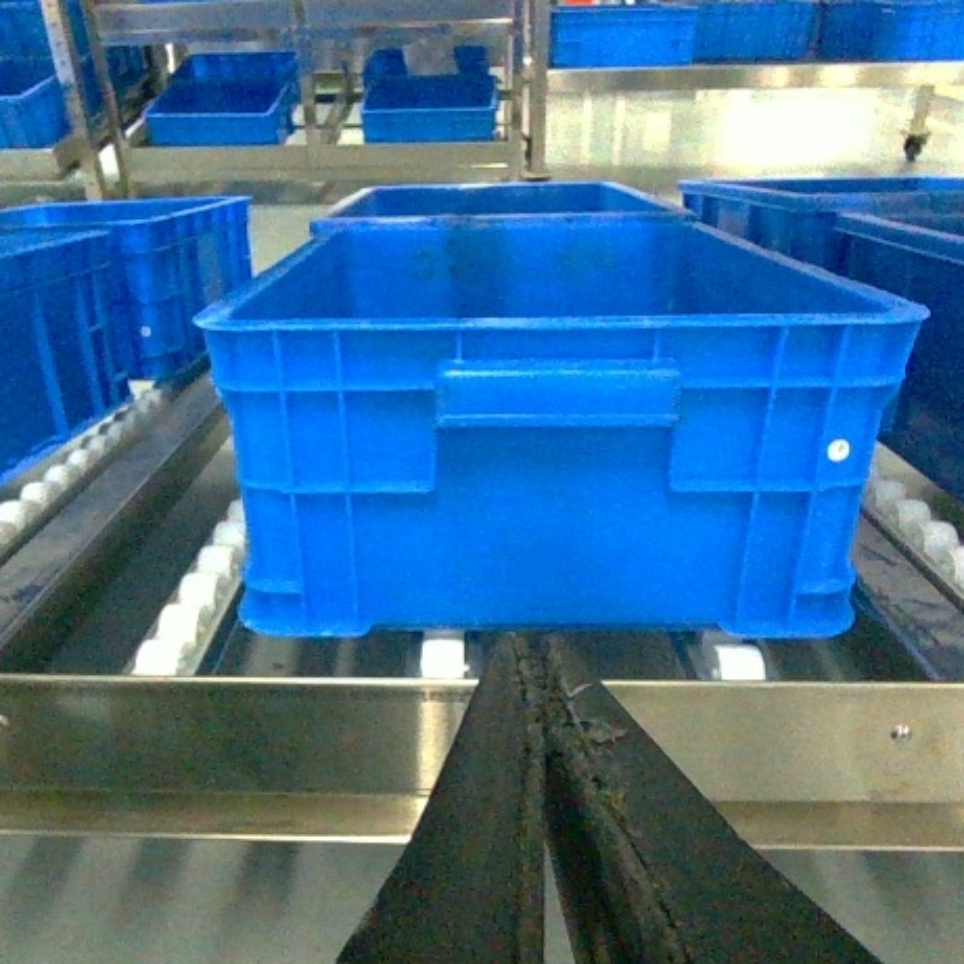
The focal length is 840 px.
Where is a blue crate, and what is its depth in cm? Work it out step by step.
Pixel: (559, 419)
Endpoints: (233, 426), (877, 426)
Apparent size = 877 - 233 = 644 px
True size: about 29.3 cm
Depth = focal length * true size / apparent size = 840 * 29.3 / 644 = 38.2 cm
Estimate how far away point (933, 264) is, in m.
0.601
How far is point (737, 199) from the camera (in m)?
0.924
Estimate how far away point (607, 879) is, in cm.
6.8
